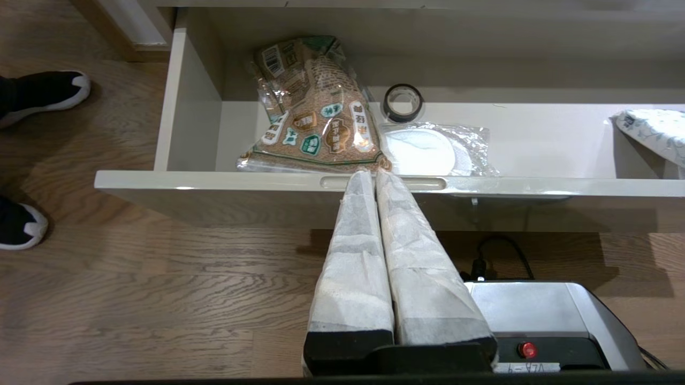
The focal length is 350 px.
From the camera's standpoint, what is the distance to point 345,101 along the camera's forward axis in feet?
1.664

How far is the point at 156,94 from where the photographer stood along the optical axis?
3.392ft

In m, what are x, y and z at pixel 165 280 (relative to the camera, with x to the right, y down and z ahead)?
(-0.462, 0.216, 0.900)

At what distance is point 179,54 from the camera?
1.448 feet

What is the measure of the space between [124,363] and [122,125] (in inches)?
25.73

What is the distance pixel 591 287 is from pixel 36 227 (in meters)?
1.466

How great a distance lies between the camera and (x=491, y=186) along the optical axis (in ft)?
1.147

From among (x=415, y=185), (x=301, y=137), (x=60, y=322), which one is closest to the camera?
(x=415, y=185)

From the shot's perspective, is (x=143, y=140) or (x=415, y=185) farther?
(x=143, y=140)

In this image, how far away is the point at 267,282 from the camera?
35.58 inches

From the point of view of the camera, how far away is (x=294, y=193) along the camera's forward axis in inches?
13.81

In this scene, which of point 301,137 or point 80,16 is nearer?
point 301,137

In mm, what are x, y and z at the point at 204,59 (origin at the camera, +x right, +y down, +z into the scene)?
(-204, -203, 508)

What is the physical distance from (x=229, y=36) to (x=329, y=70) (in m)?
0.192

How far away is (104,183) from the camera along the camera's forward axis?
0.351m

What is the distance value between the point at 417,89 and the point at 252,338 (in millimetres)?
700

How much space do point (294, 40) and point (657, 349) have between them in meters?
1.121

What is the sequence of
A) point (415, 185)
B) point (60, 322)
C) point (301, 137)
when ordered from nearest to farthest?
1. point (415, 185)
2. point (301, 137)
3. point (60, 322)

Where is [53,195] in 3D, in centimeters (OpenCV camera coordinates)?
(-80.4, -0.6, 95.7)

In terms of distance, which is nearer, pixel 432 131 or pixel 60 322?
pixel 432 131

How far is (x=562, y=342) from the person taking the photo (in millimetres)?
646

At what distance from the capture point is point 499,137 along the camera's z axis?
58.6cm

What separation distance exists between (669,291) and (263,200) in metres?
1.107
